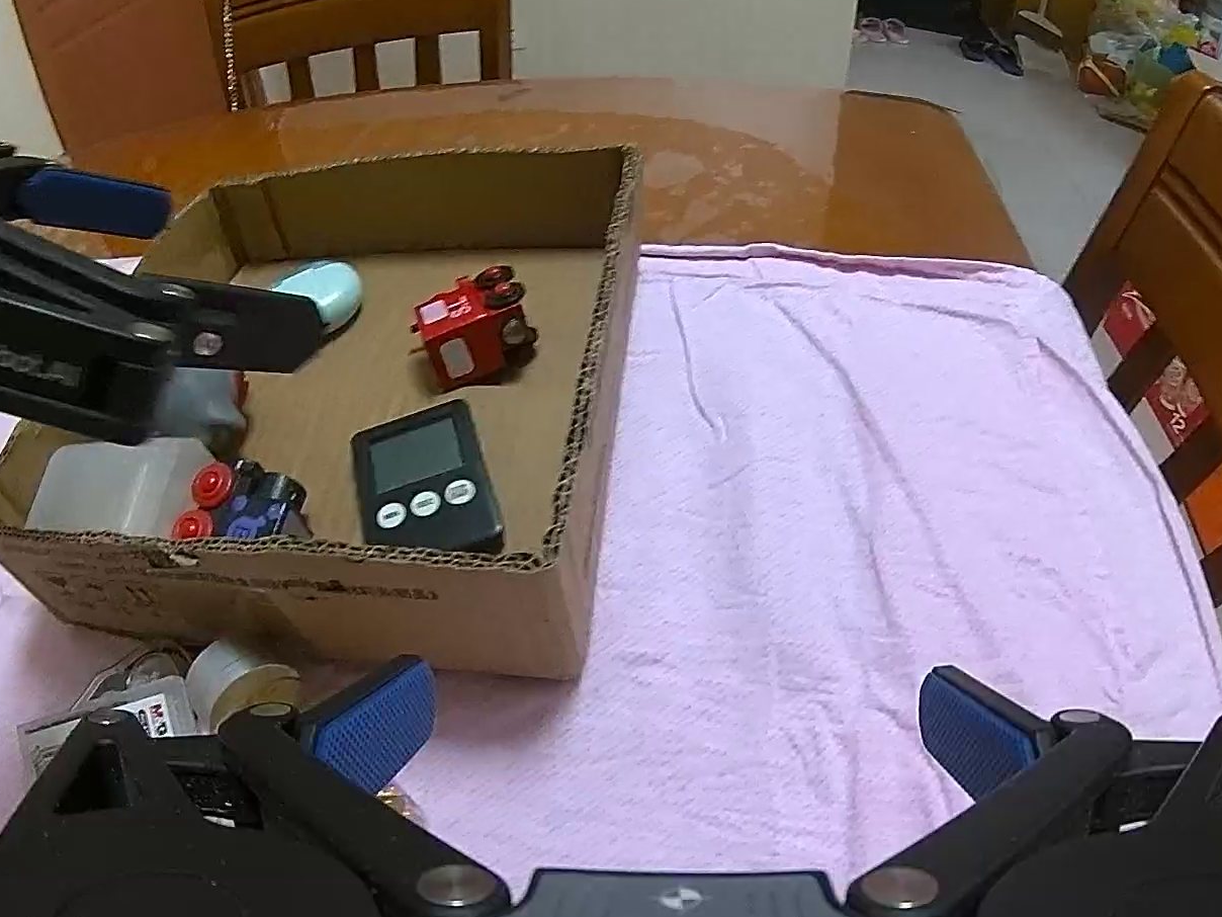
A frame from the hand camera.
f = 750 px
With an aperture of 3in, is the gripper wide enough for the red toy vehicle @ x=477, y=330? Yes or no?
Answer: yes
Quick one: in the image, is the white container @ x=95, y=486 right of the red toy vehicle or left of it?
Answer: left
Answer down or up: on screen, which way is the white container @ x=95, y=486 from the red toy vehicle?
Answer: down
